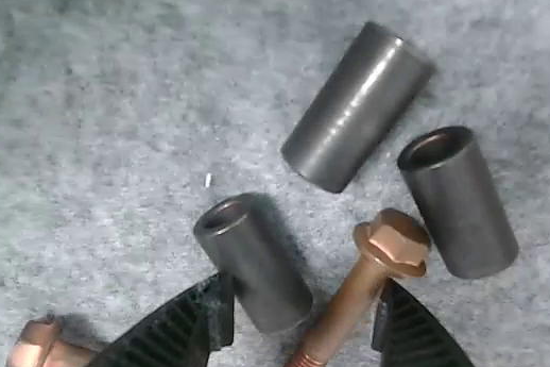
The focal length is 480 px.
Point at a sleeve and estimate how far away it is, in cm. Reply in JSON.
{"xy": [254, 263], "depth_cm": 11.6}
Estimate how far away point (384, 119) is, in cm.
9.9
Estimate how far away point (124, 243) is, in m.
0.13
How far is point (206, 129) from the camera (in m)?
0.12
